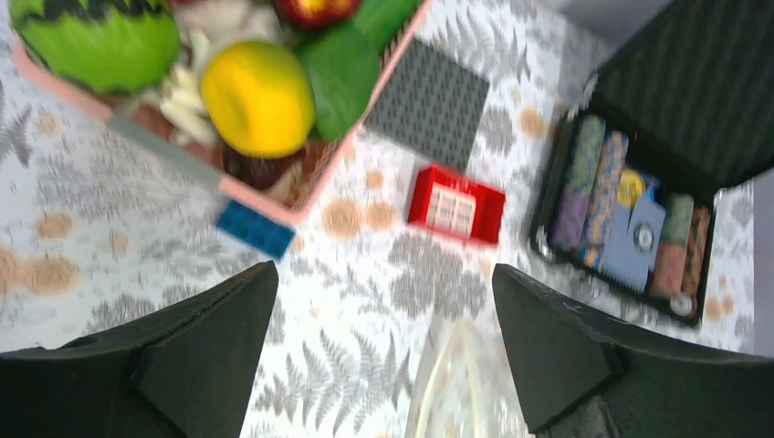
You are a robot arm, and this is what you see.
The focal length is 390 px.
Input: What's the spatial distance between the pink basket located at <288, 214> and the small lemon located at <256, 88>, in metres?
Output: ~0.097 m
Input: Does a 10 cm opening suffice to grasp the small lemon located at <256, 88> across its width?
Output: Yes
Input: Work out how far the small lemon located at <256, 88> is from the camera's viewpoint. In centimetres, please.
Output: Looks like 22.7 cm.
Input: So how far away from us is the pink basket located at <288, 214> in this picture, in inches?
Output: 11.5 in or so.
